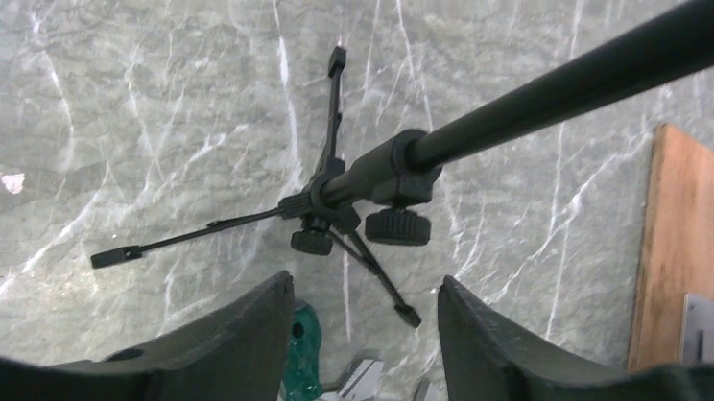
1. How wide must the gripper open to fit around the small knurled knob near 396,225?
12 millimetres.
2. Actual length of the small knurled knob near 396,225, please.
21 millimetres.
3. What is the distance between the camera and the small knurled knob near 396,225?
134 millimetres.
